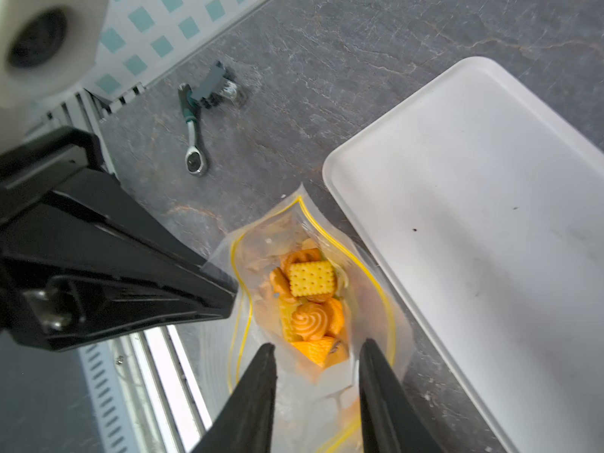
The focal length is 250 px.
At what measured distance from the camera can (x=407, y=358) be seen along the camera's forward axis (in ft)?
0.893

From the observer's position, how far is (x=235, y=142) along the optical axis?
15.04 inches

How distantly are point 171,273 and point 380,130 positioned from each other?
313mm

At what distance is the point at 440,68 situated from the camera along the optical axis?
344mm

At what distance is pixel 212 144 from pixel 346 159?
0.205 m

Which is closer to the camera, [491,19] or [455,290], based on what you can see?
[455,290]

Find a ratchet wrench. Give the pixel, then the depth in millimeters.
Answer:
[193,133], 387 millimeters

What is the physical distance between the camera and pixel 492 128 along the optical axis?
12.10 inches

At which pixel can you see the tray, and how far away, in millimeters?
(507, 235), 277 millimeters

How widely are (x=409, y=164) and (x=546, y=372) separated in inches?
9.75

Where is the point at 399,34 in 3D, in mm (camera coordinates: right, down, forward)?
(149, -272, 370)

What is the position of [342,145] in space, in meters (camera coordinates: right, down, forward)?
(0.056, -0.102, 0.334)

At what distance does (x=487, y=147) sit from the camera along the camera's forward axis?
0.996 feet

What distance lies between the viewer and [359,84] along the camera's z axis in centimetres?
36.4

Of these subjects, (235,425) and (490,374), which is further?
(490,374)

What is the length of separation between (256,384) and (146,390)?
1.084 ft

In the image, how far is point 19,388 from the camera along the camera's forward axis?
13.90 inches

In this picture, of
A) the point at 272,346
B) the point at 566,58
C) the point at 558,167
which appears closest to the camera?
the point at 272,346

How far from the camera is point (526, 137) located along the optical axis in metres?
0.296
